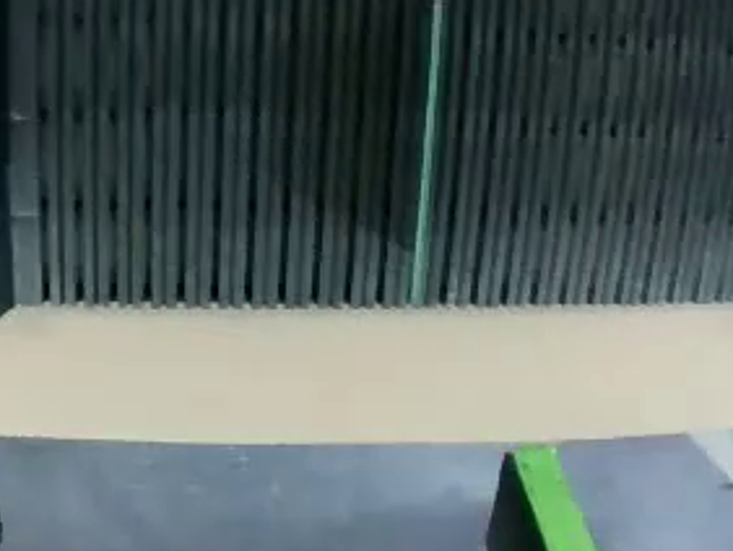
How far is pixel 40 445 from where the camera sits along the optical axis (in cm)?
146.4

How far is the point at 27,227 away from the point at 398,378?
0.206 meters

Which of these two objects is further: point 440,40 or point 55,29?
point 440,40

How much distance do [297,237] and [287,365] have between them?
76 millimetres

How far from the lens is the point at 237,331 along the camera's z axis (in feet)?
1.518

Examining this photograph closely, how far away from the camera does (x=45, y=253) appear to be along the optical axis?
0.413 metres

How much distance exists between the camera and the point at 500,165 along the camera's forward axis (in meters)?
0.441

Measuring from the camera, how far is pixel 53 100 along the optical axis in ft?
1.272

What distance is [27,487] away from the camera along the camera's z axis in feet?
4.874

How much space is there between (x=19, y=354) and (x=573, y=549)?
1.280 ft

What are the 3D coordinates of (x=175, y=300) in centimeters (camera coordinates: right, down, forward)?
(-8.9, 1.2, 43.2)

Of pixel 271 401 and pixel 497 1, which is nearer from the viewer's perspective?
pixel 497 1

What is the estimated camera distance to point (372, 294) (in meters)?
0.450

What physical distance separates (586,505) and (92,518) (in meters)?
0.918

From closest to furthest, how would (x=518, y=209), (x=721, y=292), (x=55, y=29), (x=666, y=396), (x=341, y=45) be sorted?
1. (x=55, y=29)
2. (x=341, y=45)
3. (x=518, y=209)
4. (x=721, y=292)
5. (x=666, y=396)

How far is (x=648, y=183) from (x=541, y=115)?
71 mm

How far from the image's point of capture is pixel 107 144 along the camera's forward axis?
0.399 meters

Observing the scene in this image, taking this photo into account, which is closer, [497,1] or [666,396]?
[497,1]

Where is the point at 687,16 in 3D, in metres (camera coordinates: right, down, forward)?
(0.163, -0.125, 0.435)

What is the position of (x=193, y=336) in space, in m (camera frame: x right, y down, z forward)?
(-0.086, 0.031, 0.459)

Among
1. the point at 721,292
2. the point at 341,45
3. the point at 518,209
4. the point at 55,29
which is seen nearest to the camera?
the point at 55,29

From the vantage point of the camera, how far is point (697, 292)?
48.5cm

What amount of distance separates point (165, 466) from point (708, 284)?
1201 millimetres
